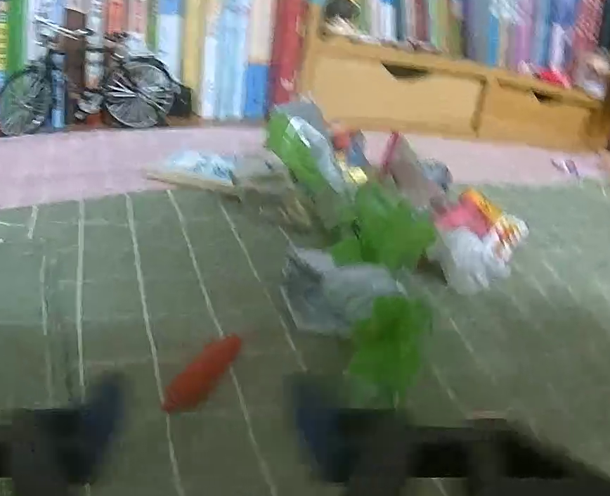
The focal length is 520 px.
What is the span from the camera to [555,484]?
2.73 inches

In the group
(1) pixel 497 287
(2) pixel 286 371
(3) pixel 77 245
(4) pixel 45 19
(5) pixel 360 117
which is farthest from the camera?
(5) pixel 360 117

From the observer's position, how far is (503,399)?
0.222 metres

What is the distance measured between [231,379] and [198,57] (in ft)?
1.272

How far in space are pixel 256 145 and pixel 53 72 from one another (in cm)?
19.6

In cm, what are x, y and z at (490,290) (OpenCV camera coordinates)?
(11.2, 2.5, 30.2)

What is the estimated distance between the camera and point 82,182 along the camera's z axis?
335 mm

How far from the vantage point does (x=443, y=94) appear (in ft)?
1.916

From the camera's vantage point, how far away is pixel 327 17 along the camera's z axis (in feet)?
1.649

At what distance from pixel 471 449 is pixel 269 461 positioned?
0.104 metres

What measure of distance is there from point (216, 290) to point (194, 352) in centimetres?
4.7

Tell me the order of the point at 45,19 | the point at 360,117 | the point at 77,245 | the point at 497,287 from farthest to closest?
1. the point at 360,117
2. the point at 45,19
3. the point at 497,287
4. the point at 77,245

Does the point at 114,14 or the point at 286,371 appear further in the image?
the point at 114,14

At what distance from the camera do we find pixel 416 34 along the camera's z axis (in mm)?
604

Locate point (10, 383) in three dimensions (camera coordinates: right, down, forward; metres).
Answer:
(-0.110, 0.052, 0.172)

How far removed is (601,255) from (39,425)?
421 millimetres

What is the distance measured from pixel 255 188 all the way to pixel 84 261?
12.0cm

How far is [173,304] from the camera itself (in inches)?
9.32

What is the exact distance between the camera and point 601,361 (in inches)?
10.31

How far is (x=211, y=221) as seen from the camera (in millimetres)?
312

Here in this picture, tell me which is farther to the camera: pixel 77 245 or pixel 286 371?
pixel 77 245

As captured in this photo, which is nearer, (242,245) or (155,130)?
(242,245)

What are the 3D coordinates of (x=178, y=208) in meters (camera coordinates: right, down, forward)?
(-0.078, -0.025, 0.320)
